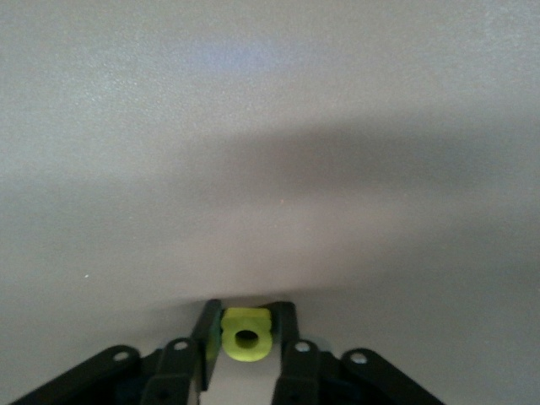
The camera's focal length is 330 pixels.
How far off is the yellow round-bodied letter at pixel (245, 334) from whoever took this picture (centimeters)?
15.5cm.
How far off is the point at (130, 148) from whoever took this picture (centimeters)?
14.0cm.
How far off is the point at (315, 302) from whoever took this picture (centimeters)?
15.3cm.
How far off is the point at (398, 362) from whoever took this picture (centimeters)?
15.9cm.
